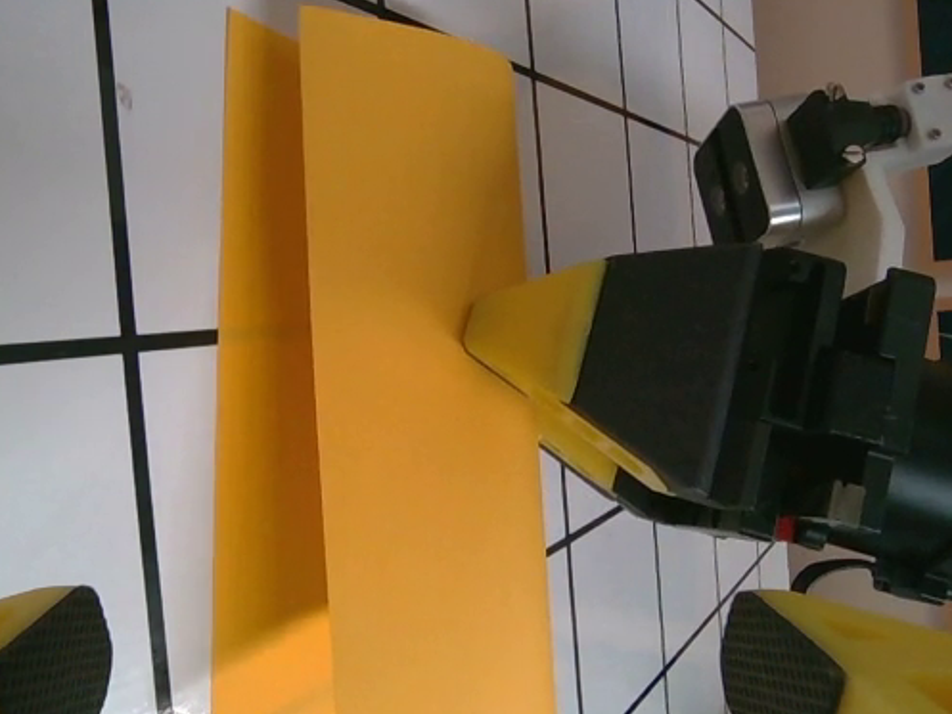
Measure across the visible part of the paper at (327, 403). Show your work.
True size ≈ 8.4 cm
Endpoints: (219, 403), (527, 403)
Size in pixels = 527 - 219 = 308 px
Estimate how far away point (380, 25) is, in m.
0.20
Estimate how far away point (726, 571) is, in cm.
50.4
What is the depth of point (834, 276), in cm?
16.8
